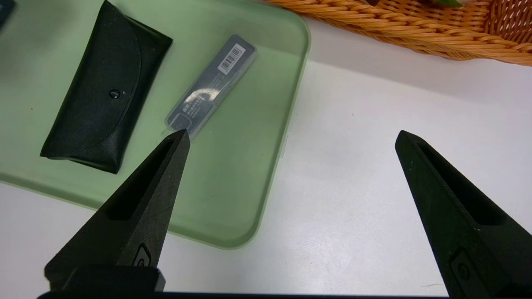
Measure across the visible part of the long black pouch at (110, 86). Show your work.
Physical size: about 16.2 cm
Opposite edges: (79, 162), (137, 21)
Size in pixels = sqrt((137 - 79)^2 + (162 - 21)^2) = 152 px
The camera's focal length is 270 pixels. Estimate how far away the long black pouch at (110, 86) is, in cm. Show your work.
Distance = focal length * physical size / size in pixels = 270 * 16.2 / 152 = 28.8 cm
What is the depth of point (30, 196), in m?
0.31
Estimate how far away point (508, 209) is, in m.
0.29
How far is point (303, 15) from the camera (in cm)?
30.1
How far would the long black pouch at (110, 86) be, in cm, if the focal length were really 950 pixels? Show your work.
Distance = focal length * physical size / size in pixels = 950 * 16.2 / 152 = 101.2 cm
